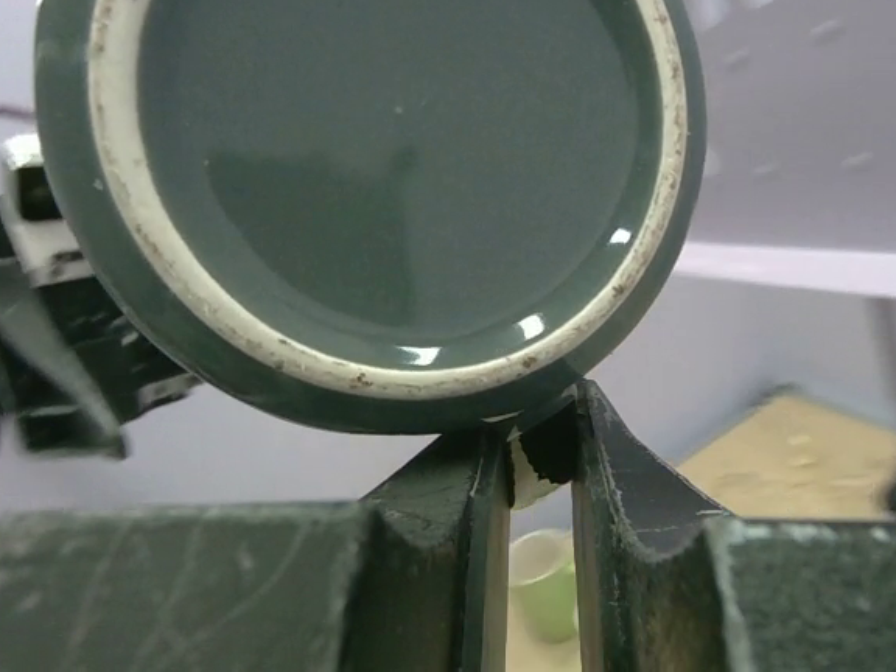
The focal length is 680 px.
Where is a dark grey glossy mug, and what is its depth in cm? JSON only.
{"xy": [374, 115], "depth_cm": 9.6}
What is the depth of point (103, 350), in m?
0.369
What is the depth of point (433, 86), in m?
0.098
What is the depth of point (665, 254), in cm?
10.5
